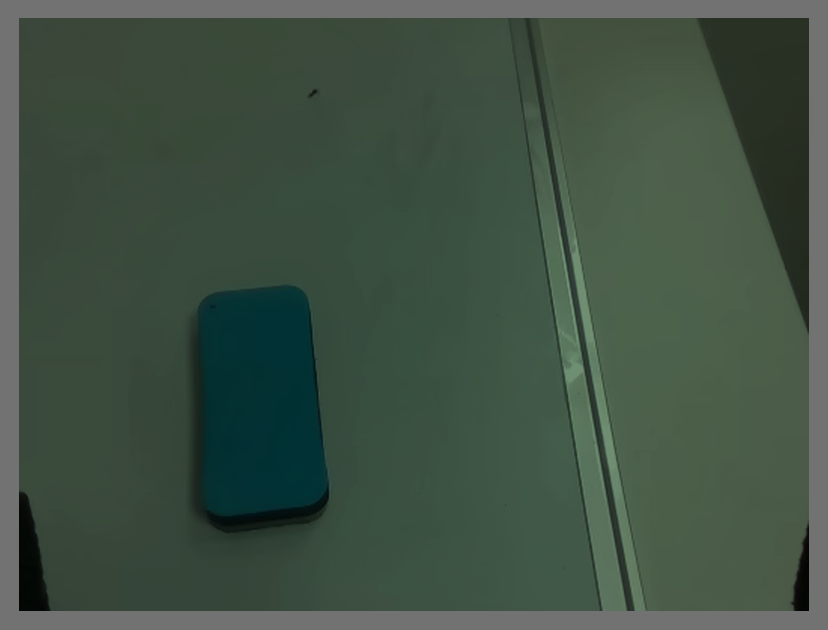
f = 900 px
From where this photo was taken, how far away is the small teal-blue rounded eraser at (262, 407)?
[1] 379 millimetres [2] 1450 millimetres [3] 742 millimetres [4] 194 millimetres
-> [1]
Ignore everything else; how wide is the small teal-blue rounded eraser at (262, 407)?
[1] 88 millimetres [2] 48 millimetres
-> [2]
